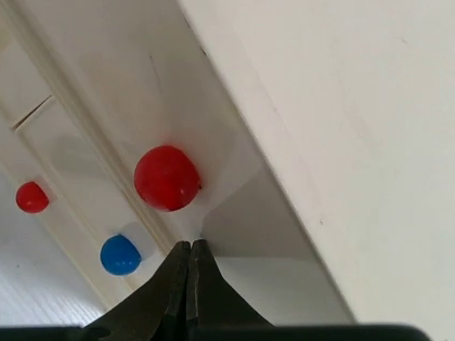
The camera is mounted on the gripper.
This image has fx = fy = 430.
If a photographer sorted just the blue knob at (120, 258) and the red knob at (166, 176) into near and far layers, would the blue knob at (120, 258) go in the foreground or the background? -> the background
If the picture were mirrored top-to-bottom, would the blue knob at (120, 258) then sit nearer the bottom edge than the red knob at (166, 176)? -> no
